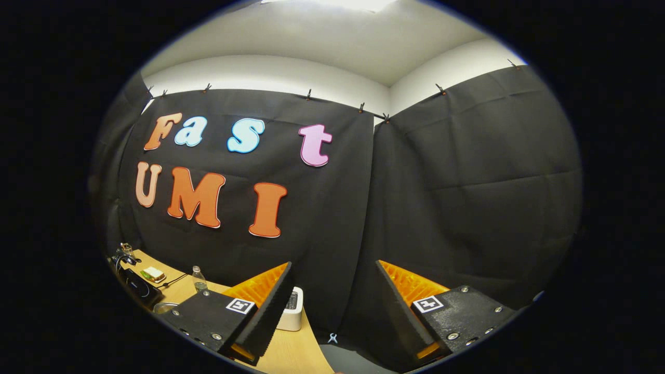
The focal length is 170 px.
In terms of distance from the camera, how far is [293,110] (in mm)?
908

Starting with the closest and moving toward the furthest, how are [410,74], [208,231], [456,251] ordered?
[456,251] → [208,231] → [410,74]

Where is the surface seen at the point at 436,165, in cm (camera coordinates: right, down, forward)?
(45.0, -12.7, 62.2)

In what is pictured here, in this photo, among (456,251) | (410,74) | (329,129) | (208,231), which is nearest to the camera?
(456,251)

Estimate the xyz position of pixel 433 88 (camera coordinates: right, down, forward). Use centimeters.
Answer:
(130.9, -152.9, 150.2)

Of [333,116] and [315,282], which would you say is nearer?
[315,282]

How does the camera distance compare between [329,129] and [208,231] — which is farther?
[329,129]

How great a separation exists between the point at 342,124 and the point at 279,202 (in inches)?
25.73

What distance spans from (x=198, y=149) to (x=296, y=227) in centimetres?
77.3

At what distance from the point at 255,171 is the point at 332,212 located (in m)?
0.47

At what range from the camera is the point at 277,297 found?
3.67 inches

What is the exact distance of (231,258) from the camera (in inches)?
26.89

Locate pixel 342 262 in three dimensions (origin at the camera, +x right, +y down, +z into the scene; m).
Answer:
(0.049, 0.431, 0.819)

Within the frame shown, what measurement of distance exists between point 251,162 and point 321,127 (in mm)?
460

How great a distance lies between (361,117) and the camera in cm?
103.9

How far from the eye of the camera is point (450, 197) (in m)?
0.53

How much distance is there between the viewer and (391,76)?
216.2 centimetres

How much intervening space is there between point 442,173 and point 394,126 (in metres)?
0.55

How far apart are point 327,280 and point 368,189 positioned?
2.019ft

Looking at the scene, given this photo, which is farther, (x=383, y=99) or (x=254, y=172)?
(x=383, y=99)

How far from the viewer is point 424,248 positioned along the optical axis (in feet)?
1.83

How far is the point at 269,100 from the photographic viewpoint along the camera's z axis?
88.1 centimetres

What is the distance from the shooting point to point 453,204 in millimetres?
507
